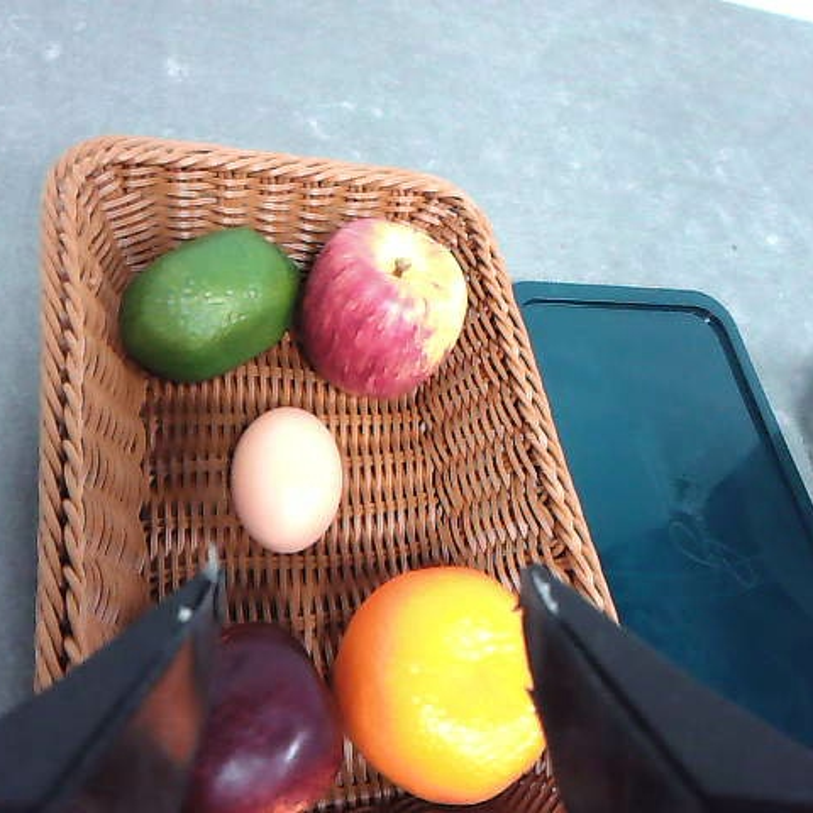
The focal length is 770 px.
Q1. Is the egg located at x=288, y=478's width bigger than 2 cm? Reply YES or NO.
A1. YES.

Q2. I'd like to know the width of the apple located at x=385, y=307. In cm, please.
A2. I'd put it at 6.8 cm.

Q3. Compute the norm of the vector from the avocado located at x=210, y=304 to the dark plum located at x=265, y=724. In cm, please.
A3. Approximately 15.6 cm.

